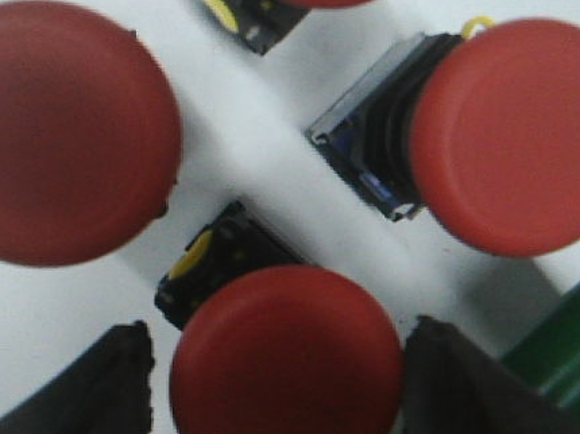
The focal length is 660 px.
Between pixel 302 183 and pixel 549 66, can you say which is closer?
pixel 549 66

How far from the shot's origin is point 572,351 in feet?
0.408

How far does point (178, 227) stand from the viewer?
17.3cm

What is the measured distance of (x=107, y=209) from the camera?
96 mm

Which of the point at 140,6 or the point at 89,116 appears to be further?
the point at 140,6

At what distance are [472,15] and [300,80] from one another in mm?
50

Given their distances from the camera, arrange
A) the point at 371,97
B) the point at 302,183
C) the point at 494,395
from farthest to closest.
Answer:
the point at 302,183 → the point at 371,97 → the point at 494,395

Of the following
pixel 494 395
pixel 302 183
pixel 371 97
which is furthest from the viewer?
pixel 302 183

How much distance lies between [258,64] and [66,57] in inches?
3.30

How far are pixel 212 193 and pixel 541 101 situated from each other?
0.092 m

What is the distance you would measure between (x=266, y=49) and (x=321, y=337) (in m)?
0.064

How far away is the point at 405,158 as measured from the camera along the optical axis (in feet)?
0.403

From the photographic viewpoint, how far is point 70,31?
91 millimetres

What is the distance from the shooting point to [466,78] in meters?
0.102

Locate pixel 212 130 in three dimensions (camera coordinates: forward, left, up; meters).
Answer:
(0.171, 0.020, 0.023)

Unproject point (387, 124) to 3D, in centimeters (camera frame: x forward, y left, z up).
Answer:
(13.6, -2.0, 1.9)

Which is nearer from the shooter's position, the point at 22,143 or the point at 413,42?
the point at 22,143

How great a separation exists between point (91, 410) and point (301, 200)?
0.098 meters

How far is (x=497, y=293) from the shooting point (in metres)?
0.192

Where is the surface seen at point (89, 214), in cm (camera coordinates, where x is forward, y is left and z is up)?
(9.5, 2.9, 0.0)

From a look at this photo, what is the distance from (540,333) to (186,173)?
0.304 ft

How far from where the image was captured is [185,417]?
0.344 ft

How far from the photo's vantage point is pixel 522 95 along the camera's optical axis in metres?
0.104
